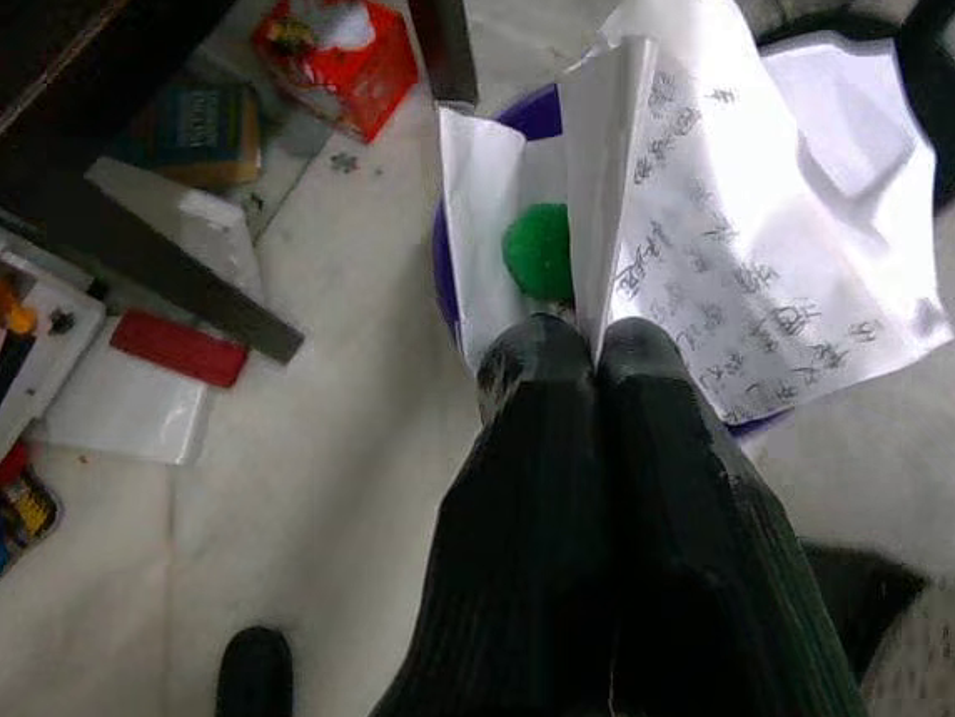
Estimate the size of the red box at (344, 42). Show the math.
Actual size ≈ 14.5 cm
Edges: (303, 104), (373, 0)
Apparent size = √((373 − 303)² + (104 − 0)²) = 125 px
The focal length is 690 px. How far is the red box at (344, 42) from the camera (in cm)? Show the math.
Depth = focal length × actual size / apparent size = 690 × 14.5 / 125 = 80.0 cm
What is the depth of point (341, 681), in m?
0.68
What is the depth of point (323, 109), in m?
0.80
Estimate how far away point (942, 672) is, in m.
0.41
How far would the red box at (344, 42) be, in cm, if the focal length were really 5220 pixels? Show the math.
Depth = focal length × actual size / apparent size = 5220 × 14.5 / 125 = 605.5 cm
